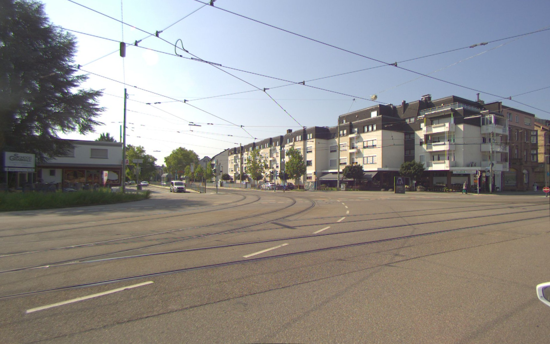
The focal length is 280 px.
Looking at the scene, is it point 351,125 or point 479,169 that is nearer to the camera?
point 479,169

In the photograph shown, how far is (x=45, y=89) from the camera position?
81.0ft

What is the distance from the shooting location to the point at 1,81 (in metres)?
23.2

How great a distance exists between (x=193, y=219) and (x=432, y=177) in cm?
4584

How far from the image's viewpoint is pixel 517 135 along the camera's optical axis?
53.1 meters

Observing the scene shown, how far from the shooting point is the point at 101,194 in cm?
2189

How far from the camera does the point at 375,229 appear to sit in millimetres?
8921

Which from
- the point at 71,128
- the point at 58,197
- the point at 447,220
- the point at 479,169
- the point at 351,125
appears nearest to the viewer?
the point at 447,220

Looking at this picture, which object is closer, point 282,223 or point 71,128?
point 282,223

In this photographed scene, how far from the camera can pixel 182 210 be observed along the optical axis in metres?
14.2

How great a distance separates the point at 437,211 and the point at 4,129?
35339 mm

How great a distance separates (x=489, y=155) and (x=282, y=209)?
4869cm

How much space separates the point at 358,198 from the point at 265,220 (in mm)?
15215

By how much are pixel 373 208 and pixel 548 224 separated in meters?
7.07

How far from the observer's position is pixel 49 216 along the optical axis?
1190cm

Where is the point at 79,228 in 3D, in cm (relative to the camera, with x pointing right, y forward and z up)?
(-618, 884, -164)

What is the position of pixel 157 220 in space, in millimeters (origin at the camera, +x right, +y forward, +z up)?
(-4584, 10780, -1703)

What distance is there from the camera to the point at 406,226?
9.61m

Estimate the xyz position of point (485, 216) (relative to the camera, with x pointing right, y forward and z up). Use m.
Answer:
(9.30, 12.57, -1.80)

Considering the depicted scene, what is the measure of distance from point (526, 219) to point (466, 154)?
124 ft

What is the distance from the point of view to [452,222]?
10668mm

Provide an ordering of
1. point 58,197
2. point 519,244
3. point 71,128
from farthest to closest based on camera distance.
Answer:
1. point 71,128
2. point 58,197
3. point 519,244

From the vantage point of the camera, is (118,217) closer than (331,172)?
Yes
